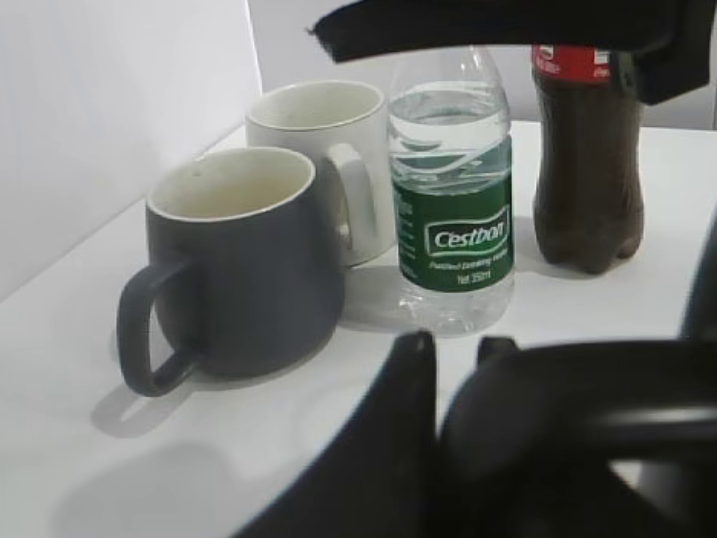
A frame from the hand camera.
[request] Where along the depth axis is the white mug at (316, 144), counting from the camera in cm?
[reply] 40.4 cm
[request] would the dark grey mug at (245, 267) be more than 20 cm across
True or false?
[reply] false
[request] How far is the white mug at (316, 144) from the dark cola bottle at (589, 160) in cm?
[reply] 14.5 cm
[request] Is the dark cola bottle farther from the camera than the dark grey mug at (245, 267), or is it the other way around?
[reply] the dark cola bottle
